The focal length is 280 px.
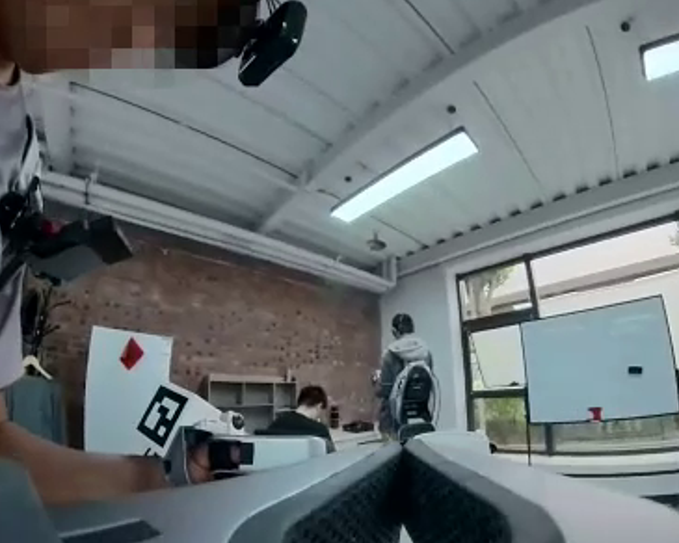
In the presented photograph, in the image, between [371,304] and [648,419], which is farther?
[371,304]

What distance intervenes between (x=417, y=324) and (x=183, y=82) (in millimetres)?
3311

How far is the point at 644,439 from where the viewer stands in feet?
4.189

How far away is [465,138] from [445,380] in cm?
258.7

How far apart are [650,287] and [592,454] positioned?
68.24 inches

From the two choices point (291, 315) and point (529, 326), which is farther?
point (291, 315)

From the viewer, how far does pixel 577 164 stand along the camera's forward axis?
1784 mm

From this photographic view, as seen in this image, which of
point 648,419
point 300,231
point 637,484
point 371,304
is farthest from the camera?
point 371,304

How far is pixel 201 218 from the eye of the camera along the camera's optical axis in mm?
2450

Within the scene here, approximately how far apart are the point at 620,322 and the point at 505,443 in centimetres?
183.9

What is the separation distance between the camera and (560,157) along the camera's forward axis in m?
1.772

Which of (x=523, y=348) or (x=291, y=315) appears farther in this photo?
(x=291, y=315)

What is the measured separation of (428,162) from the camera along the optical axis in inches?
64.42

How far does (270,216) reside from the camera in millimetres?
2655

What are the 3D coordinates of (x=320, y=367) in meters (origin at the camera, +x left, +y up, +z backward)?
(0.234, -1.082, -3.113)

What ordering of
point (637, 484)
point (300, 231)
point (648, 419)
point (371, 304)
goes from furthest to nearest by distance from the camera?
point (371, 304)
point (300, 231)
point (648, 419)
point (637, 484)

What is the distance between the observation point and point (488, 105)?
153.4cm

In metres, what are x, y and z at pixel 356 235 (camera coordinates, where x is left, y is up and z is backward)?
(-0.189, 0.425, -3.300)

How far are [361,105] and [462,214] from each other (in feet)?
5.265

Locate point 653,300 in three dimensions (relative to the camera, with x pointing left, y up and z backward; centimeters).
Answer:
(-223.0, -13.5, -124.0)

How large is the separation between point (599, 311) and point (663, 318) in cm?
49.1

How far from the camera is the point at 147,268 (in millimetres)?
2372

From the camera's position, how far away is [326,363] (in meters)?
3.174
